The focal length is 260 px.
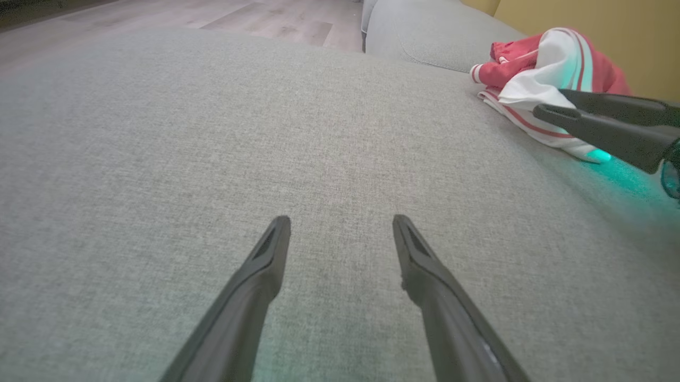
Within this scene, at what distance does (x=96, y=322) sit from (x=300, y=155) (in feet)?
0.412

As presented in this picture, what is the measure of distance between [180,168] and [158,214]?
3.2cm

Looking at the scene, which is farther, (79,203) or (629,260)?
(629,260)

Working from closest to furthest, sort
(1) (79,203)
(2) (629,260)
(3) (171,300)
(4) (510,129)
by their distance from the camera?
(3) (171,300), (1) (79,203), (2) (629,260), (4) (510,129)

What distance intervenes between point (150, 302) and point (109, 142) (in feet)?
0.373

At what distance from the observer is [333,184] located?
0.508 feet

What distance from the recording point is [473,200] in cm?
16.0

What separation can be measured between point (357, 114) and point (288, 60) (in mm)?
127

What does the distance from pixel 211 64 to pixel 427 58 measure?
0.452 metres

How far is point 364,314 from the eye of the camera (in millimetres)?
112

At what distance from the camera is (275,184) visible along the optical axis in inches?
5.89

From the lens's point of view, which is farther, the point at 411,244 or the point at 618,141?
the point at 618,141

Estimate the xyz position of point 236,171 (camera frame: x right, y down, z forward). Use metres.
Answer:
(-0.061, -0.019, 0.152)

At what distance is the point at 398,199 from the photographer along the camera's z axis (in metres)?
0.153

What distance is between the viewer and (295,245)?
12.8 cm

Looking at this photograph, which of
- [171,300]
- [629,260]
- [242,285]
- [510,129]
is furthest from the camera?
[510,129]

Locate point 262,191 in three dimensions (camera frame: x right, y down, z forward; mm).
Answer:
(-44, -7, 145)

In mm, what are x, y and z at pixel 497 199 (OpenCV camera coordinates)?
(100, -2, 165)

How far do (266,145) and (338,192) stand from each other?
0.059 m

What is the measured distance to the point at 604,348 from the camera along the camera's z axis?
11.5 cm

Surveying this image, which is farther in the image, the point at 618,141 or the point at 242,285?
the point at 618,141

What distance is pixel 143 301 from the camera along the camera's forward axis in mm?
104

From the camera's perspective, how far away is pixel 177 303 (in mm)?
105
